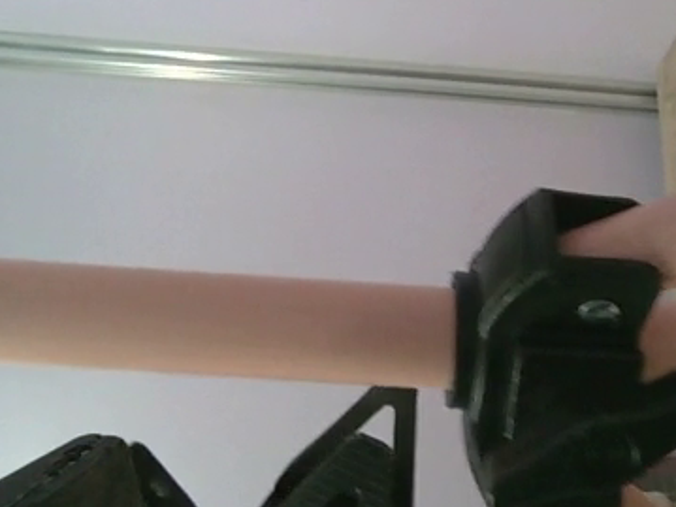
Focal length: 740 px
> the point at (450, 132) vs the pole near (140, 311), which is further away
point at (450, 132)
